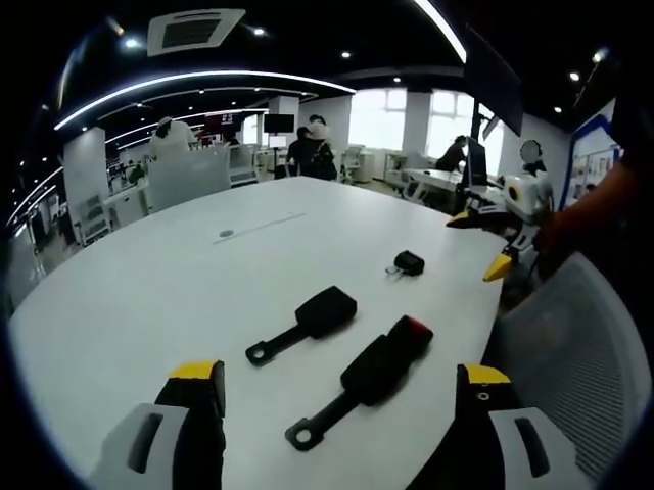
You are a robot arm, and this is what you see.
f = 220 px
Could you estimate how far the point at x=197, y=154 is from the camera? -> Approximately 89.4 centimetres.
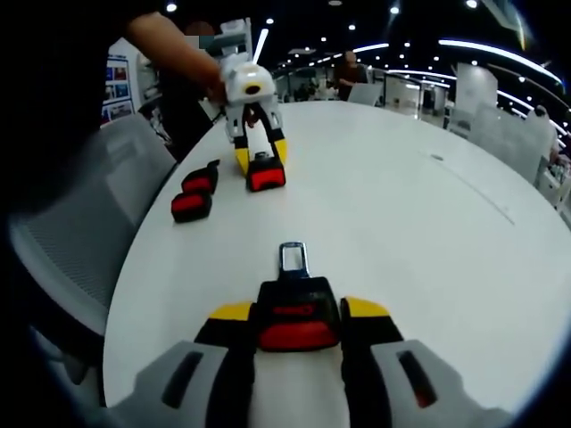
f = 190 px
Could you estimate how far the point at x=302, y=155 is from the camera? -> Approximately 35.3 centimetres.
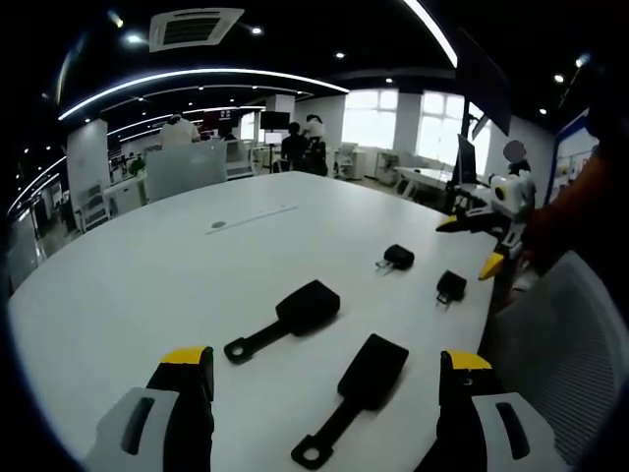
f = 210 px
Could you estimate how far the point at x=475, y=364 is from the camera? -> Approximately 7.0 centimetres.
